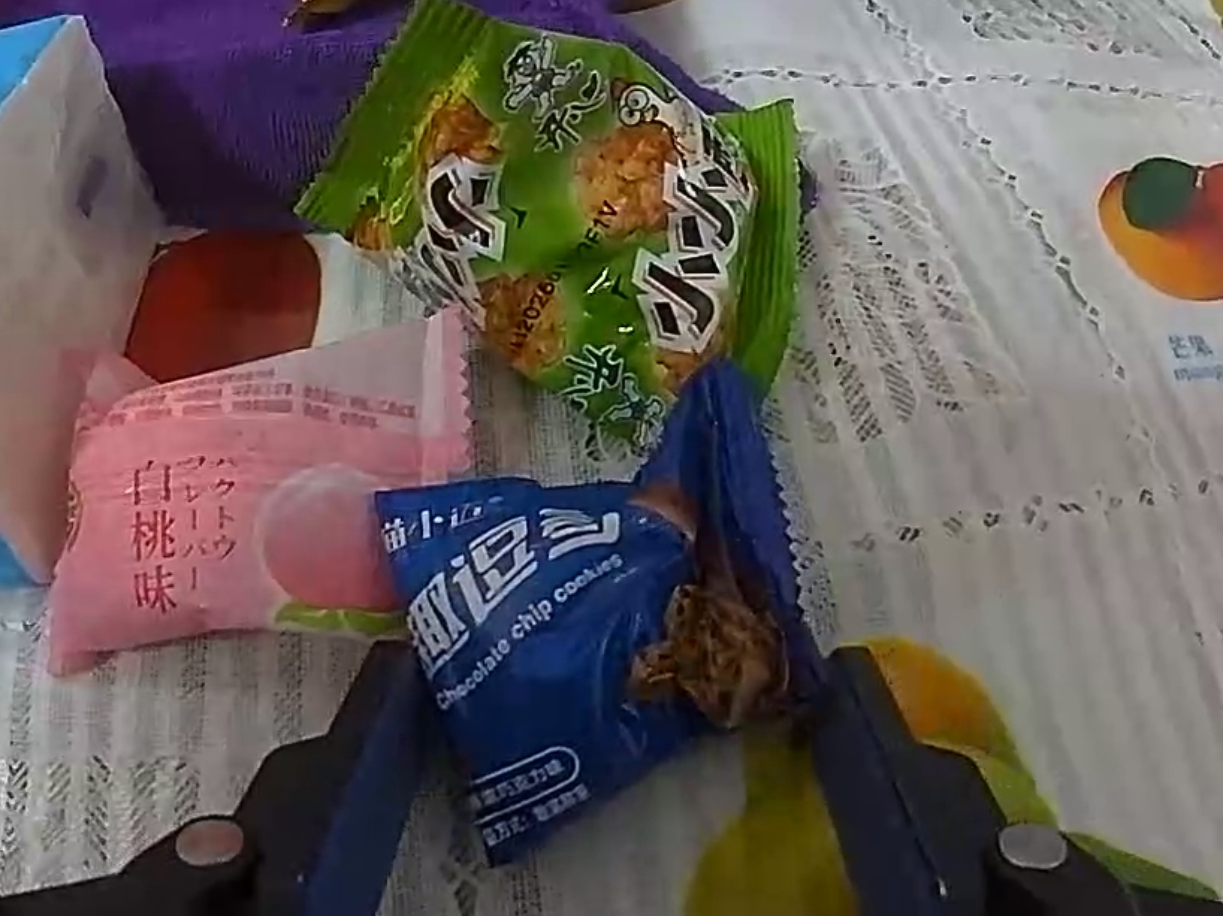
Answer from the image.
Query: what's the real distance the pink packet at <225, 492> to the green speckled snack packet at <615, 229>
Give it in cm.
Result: 6.6
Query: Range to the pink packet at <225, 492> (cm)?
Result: 11.6
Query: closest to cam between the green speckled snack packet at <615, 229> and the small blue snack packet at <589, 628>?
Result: small blue snack packet
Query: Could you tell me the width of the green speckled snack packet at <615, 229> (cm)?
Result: 4.9
